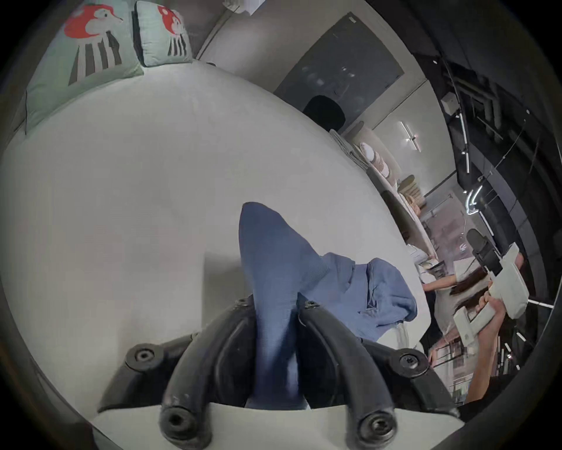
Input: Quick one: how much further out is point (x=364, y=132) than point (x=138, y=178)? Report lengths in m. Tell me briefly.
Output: 2.33 m.
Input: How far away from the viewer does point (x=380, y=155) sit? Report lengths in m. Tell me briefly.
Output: Roughly 2.76 m from the viewpoint.
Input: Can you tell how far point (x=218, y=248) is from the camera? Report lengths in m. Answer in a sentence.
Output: I'd estimate 0.17 m.
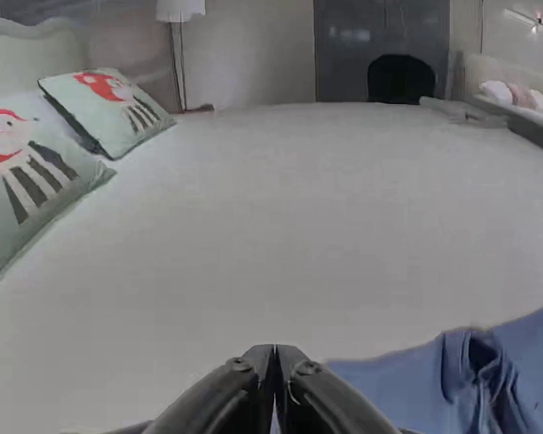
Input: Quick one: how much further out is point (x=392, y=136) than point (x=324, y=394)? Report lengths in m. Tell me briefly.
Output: 0.65 m.
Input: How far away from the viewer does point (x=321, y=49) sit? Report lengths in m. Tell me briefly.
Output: Roughly 2.39 m from the viewpoint.
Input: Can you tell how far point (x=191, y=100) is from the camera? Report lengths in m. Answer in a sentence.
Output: I'd estimate 2.64 m.
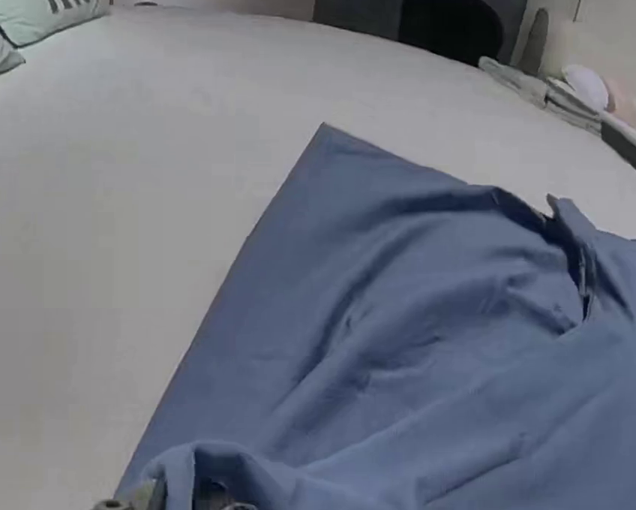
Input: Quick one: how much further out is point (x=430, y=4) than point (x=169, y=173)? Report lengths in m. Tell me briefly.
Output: 1.51 m.
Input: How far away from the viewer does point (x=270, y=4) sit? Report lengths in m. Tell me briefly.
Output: Roughly 2.46 m from the viewpoint.
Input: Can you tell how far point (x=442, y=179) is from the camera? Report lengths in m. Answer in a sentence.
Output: I'd estimate 0.40 m.
